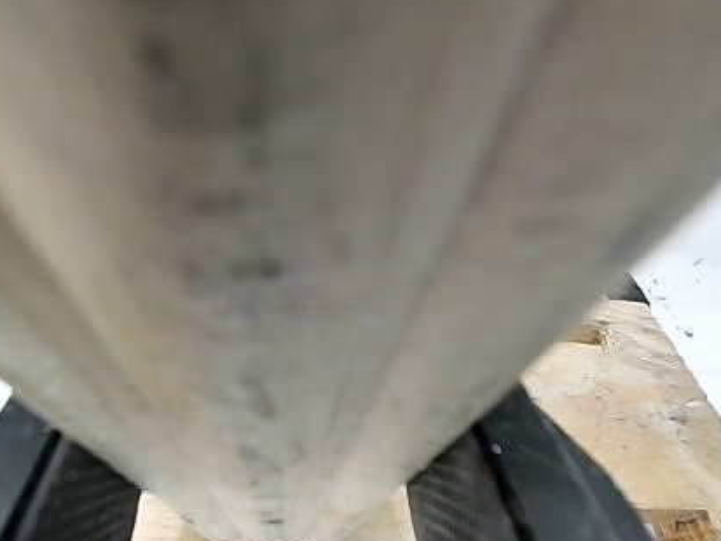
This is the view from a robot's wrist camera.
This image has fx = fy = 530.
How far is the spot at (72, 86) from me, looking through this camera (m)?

0.029 m

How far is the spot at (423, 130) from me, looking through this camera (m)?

0.035 m

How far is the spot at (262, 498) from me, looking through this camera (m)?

0.071 m

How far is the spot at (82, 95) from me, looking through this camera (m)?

0.030 m

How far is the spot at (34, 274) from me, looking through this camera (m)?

0.039 m

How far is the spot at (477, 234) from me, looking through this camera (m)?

0.043 m

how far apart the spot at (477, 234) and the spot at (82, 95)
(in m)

0.029 m

